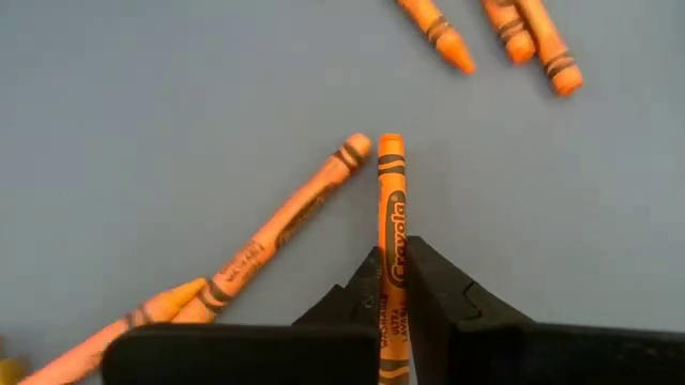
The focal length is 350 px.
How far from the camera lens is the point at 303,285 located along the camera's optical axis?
0.109 metres

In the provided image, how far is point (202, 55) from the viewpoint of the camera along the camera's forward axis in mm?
129

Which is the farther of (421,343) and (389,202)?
(389,202)

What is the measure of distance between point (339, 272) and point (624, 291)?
96 mm

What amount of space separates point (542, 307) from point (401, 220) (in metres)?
0.056

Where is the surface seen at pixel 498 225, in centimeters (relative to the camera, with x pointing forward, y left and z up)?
(11.8, -5.2, -1.0)

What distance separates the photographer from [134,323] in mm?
102

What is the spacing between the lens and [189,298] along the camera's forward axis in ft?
0.347

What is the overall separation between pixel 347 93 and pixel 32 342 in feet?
0.412

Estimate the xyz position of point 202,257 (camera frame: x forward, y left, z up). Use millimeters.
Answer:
(110, 45, -20)

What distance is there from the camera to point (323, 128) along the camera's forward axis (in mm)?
123

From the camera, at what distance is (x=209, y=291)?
0.105 meters

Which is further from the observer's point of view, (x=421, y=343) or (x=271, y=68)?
(x=271, y=68)

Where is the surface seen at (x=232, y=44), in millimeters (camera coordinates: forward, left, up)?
(131, 43, 57)

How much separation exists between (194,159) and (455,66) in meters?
0.103

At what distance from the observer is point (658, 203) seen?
0.407 feet

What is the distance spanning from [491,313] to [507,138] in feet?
0.277

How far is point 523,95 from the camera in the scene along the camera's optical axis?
13.2cm

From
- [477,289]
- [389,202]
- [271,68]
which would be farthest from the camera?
[271,68]

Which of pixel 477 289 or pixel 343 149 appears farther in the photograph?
pixel 343 149

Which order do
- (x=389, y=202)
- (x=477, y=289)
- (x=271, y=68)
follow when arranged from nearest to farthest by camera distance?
(x=477, y=289) < (x=389, y=202) < (x=271, y=68)

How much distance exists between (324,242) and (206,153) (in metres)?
0.051

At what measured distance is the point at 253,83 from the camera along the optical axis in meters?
0.127
